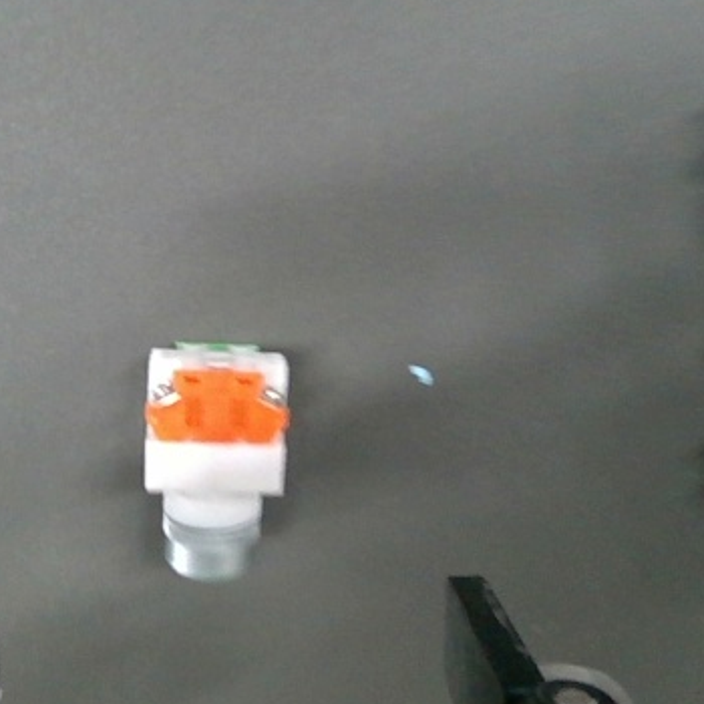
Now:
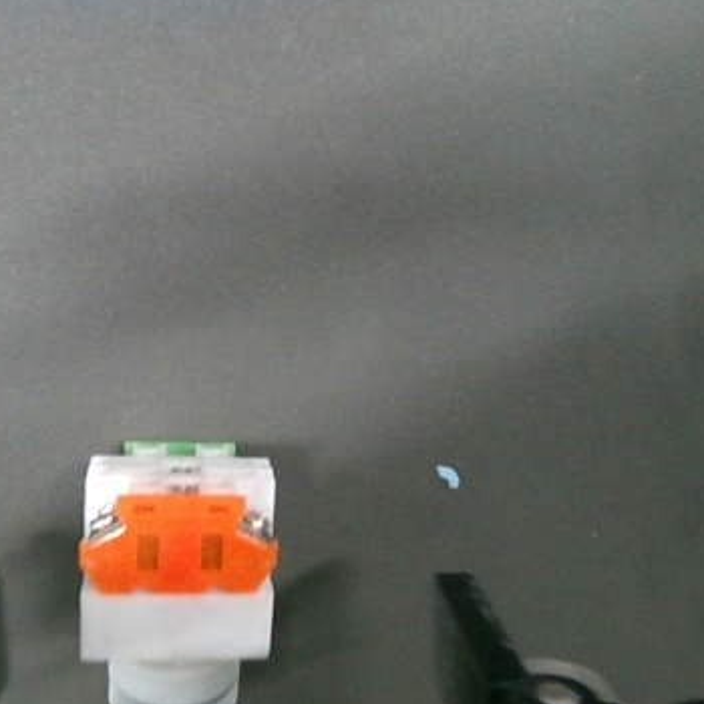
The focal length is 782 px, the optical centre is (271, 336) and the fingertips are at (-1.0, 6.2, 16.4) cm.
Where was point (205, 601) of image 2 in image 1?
[235, 449]
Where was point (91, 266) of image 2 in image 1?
[152, 209]
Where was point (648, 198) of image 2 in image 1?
[573, 159]
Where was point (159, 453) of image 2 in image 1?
[202, 349]
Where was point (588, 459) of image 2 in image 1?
[532, 367]
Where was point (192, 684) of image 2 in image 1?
[224, 512]
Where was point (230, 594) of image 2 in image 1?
[253, 445]
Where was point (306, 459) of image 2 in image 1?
[312, 358]
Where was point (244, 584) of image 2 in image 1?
[264, 438]
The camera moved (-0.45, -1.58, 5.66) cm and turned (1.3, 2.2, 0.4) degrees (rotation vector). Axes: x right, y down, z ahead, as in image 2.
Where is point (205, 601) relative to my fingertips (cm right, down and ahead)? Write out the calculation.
Match in image 1: (235, 449)
Lens distortion: small
Corrected for the turn = (235, 449) rotated by (-1.3, -2.2, -0.4) degrees = (206, 468)
Shift in y = 468 − 601 = -133 px
Pixels from centre = 468 − 336 = 132 px
Depth = (focal length × move down − pixels from centre × move ahead) ÷ shift = (782 × (-1.58) − 132 × 5.66) ÷ (-133) = (-1235.56 − 747.12) ÷ (-133) = -1982.68 ÷ (-133) = 14.9 cm
Right of the camera = (x − centre x) × depth ÷ focal length = (205 − 271) × 14.9 ÷ 782 = -1.3 cm
Down from the camera = (y − centre y) × depth ÷ focal length = (601 − 336) × 14.9 ÷ 782 = 5.0 cm
Offset = (right, down, depth) − fingertips = (-1.3, 5.0, 14.9) − (-1.0, 6.2, 16.4) = (-0.3, -1.2, -1.5) cm
Would closing now pinch that exact spot? maybe
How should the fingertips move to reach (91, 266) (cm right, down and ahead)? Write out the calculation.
Match in image 1: (152, 209)
Lens distortion: small
Corrected for the turn = (152, 209) rotated by (-1.3, -2.2, -0.4) degrees = (121, 227)
Shift in y = 227 − 266 = -39 px
Pixels from centre = 227 − 336 = -109 px
Depth = (focal length × move down − pixels from centre × move ahead) ÷ shift = (782 × (-1.58) − (-109) × 5.66) ÷ (-39) = (-1235.56 − (-616.94)) ÷ (-39) = -618.62 ÷ (-39) = 15.9 cm
Right of the camera = (x − centre x) × depth ÷ focal length = (91 − 271) × 15.9 ÷ 782 = -3.7 cm
Down from the camera = (y − centre y) × depth ÷ focal length = (266 − 336) × 15.9 ÷ 782 = -1.4 cm
Offset = (right, down, depth) − fingertips = (-3.7, -1.4, 15.9) − (-1.0, 6.2, 16.4) = (-2.7, -7.6, -0.5) cm
Would closing now pinch that exact spot? no
